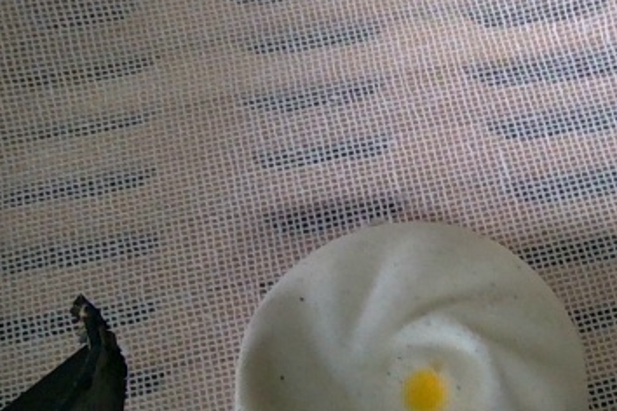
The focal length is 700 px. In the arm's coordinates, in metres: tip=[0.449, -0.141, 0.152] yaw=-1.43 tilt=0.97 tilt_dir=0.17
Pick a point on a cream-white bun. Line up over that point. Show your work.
Cream-white bun: at (412, 403)
Spot straight below the gripper: (404, 355)
Offset right in the image ≈ 0.000 m
Offset up in the image ≈ -0.008 m
Image right, in the arm's axes = (cos(yaw), sin(yaw)) = (cos(-1.43), sin(-1.43)) = (0.140, -0.990)
Image up, in the arm's axes = (-sin(yaw), cos(yaw)) = (0.990, 0.140)
Move = offset right × image right + offset up × image up = 0.000 × (0.140, -0.990) + (-0.008) × (0.990, 0.140) = (-0.008, -0.001) m
Target = tip + move = (0.449, -0.141) + (-0.008, -0.001) = (0.441, -0.142) m
Distance to move = √((-0.008)² + (-0.001)²) = 0.008 m
Lined up before moving (within 0.02 m)? 0.008 < 0.02, so yes
